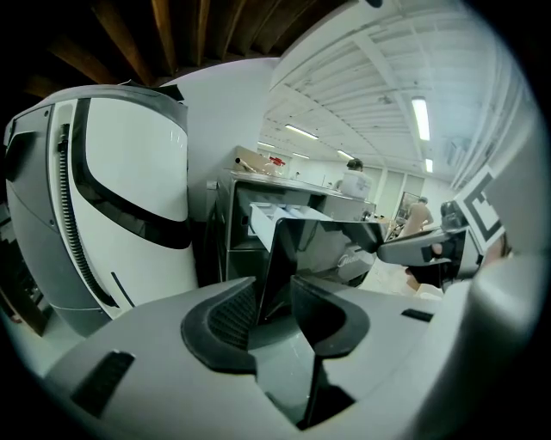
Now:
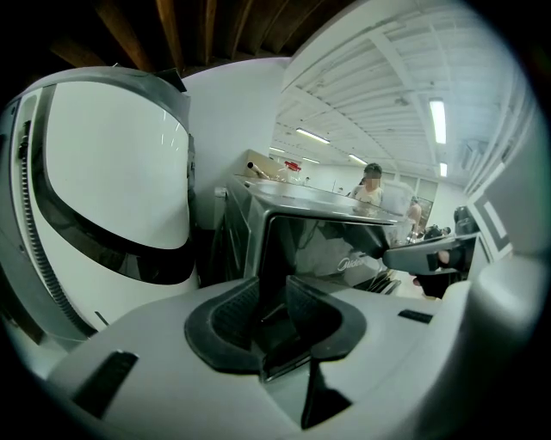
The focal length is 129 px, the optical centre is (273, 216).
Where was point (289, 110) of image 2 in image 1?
[279, 107]
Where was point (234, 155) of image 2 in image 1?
[224, 151]
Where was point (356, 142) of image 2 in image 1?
[344, 138]
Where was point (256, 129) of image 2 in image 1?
[245, 126]
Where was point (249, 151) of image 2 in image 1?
[237, 147]
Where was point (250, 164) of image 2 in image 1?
[237, 159]
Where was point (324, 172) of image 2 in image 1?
[313, 167]
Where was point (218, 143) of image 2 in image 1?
[209, 140]
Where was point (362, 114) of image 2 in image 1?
[348, 112]
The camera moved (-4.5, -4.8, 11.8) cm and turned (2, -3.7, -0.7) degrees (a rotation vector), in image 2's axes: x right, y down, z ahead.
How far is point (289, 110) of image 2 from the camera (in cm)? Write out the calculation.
Match in image 1: (279, 107)
Lens distortion: too large to triangulate
Depth by eye ≈ 248.7 cm
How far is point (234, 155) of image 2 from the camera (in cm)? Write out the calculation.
Match in image 1: (224, 151)
Lens distortion: too large to triangulate
Depth by eye ≈ 132.6 cm
